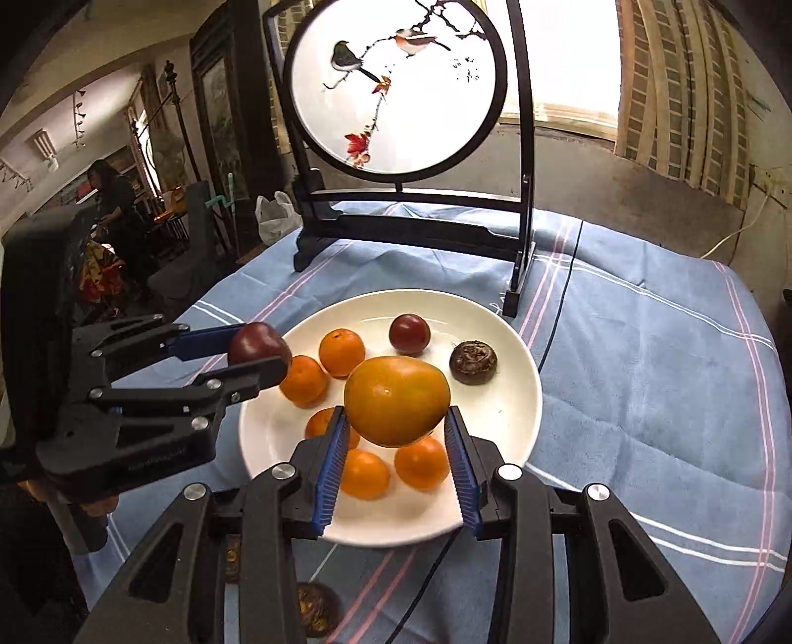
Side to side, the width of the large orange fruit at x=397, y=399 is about 0.039 m.
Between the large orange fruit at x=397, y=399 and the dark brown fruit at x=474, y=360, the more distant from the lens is the dark brown fruit.
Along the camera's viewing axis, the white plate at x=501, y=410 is 0.232 m out.
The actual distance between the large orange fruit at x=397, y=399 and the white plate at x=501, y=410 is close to 0.160 m.
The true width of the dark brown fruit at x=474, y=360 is 0.041 m.
